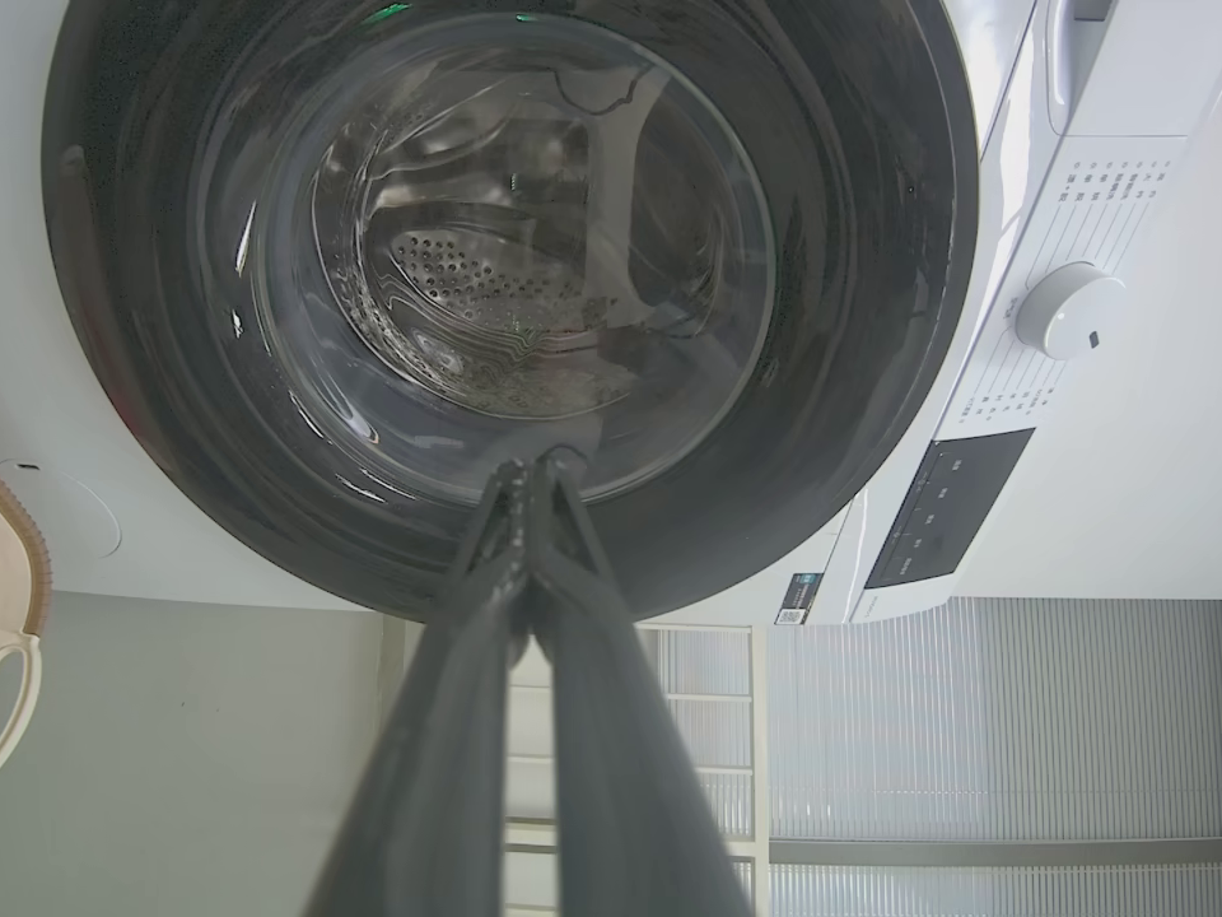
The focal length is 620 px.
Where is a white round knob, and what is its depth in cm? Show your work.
Position in the image: (1066, 311)
Edge pixels: (1045, 353), (1092, 263)
Apparent span = √((1092 - 1045)² + (353 - 263)²) = 102 px
True span ≈ 5.8 cm
Depth = focal length · true span / apparent span = 620 · 5.8 / 102 = 35.3 cm
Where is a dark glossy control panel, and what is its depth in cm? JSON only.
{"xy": [947, 503], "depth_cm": 48.2}
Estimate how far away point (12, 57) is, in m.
0.33
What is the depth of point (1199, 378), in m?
0.44
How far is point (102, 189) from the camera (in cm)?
33.2
